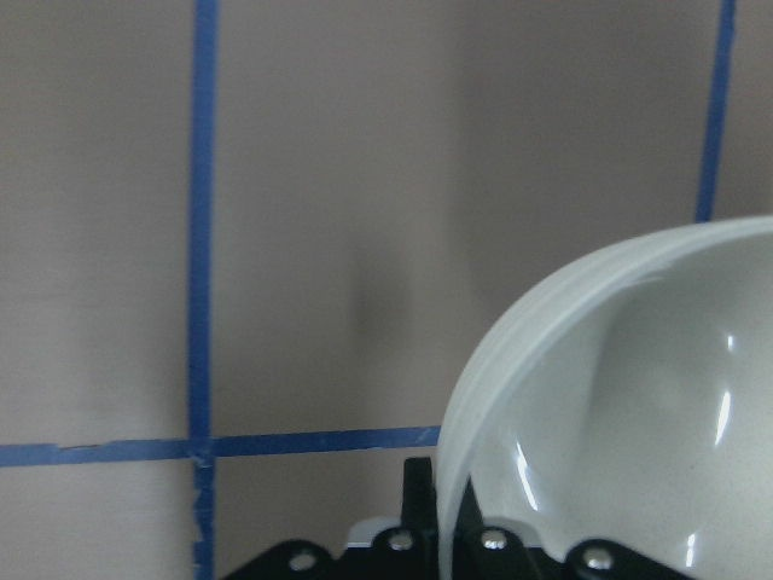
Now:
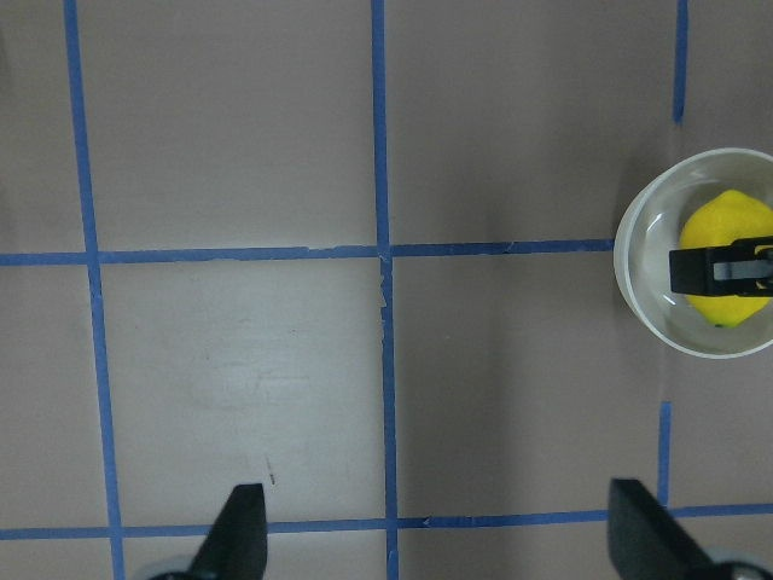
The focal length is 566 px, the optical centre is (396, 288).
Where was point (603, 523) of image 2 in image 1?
out of view
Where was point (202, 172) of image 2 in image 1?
out of view
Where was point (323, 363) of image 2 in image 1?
out of view
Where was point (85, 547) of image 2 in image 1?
out of view
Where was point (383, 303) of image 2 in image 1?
[201, 531]
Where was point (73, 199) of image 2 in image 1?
out of view
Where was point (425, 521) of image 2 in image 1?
out of view
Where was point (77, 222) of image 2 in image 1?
out of view
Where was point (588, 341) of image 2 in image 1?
out of view
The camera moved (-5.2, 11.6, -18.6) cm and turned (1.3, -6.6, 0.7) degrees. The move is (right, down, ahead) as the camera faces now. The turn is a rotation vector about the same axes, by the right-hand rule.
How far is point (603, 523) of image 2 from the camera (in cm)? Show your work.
Match in image 1: out of view, so can't triangulate
Depth ≈ 51.3 cm
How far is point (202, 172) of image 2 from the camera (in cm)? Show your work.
Match in image 1: out of view, so can't triangulate
Depth ≈ 45.3 cm
